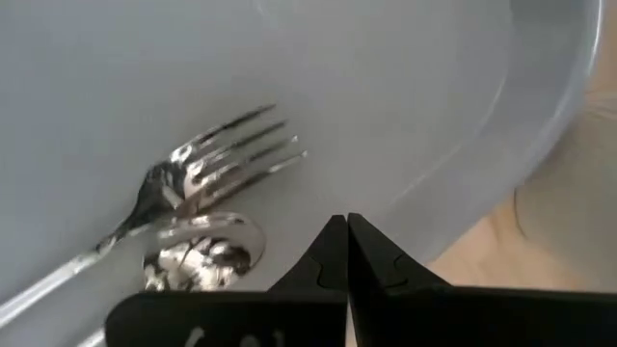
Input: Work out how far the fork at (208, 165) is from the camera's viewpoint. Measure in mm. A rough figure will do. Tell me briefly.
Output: I'd say 133mm.
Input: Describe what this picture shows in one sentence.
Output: A shiny metal fork and a spoon lie together on a smooth grey surface with a curved rim, with black gripper parts visible along the bottom edge.
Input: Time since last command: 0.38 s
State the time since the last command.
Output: The time since the last command is 0.38 s.
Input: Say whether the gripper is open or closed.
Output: The gripper looks closed, with its black fingertips together.
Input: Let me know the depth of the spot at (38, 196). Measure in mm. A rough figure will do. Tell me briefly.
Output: It's roughly 119mm from the lens.
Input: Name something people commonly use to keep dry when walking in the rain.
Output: People commonly use an umbrella to keep dry in the rain.
